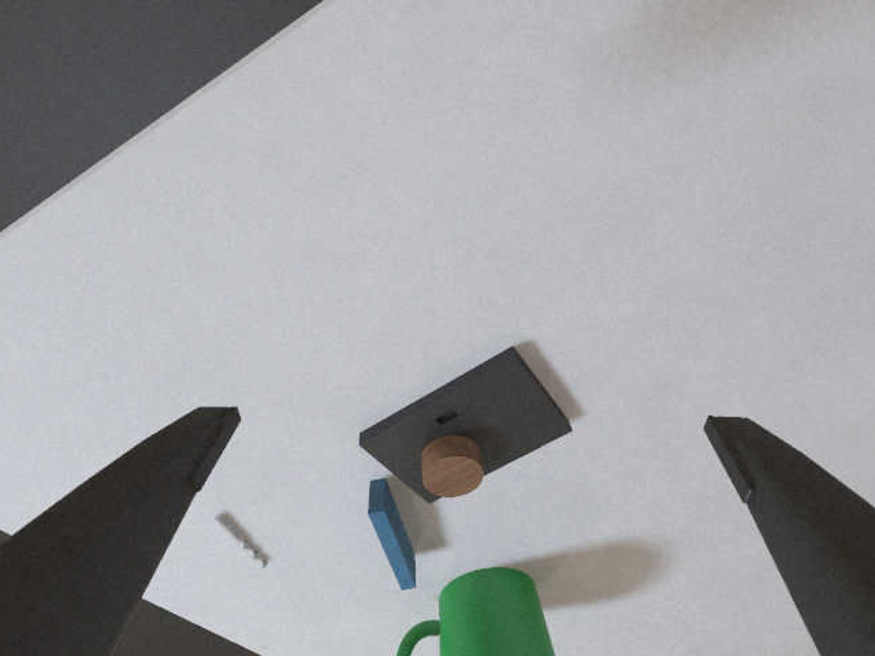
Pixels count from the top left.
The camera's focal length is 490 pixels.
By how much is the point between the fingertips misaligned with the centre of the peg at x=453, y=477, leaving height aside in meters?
0.13
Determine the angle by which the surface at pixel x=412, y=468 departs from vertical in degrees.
90
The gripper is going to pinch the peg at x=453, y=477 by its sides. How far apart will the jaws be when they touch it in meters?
0.03
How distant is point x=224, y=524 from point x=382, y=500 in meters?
0.10
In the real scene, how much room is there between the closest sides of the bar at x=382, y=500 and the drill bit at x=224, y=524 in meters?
0.08
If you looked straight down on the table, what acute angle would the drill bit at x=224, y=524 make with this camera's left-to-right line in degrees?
73
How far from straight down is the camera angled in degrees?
34
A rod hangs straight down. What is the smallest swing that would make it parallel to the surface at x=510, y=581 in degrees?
4
